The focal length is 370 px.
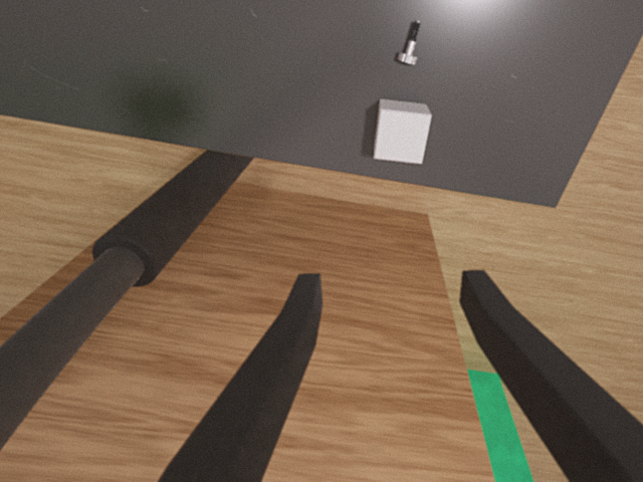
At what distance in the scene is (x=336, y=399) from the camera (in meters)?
0.59

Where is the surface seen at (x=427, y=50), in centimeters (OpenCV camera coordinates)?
(10.8, -19.4, 37.0)

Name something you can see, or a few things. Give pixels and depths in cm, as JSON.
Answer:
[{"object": "bolt", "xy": [411, 46], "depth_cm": 35.9}, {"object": "block", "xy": [401, 131], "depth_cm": 36.7}]

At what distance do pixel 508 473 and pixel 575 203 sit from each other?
3.001ft

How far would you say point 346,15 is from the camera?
1.199 ft

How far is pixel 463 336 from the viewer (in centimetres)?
145.0

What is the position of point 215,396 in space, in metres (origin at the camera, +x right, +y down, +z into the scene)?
(-0.160, 0.238, 0.584)

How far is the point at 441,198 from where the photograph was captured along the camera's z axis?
1150 mm

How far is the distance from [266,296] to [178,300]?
167 mm

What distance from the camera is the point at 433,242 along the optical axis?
3.406 ft

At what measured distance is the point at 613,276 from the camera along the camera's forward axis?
1217 mm

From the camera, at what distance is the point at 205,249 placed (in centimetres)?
89.7

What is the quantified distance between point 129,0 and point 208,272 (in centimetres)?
54.0

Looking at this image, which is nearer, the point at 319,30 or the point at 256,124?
the point at 319,30

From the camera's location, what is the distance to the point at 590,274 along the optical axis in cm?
122.5

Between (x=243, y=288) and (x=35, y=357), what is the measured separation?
17.55 inches
